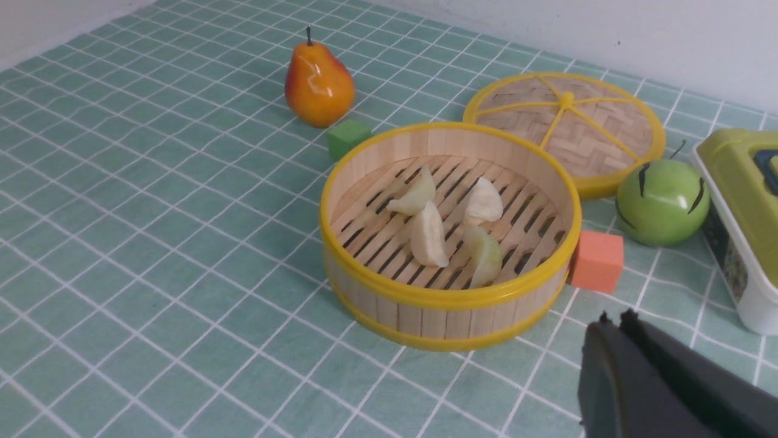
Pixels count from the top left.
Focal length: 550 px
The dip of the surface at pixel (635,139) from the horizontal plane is 7°.
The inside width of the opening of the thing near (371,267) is 21.1 centimeters.
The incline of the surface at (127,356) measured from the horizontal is 0°.
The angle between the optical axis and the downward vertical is 46°.
